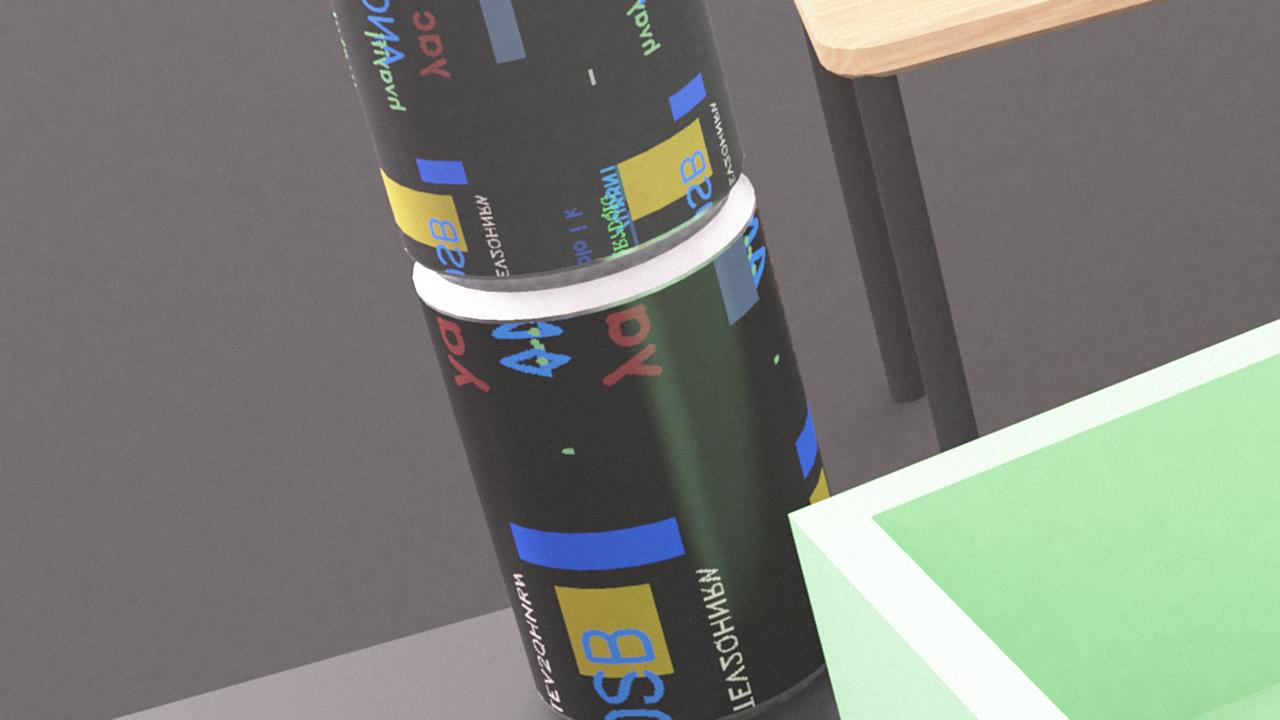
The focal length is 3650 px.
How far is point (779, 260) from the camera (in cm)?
313.4
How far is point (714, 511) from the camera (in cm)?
76.0
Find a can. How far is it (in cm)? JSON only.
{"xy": [644, 473], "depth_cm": 75.2}
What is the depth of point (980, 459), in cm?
70.6
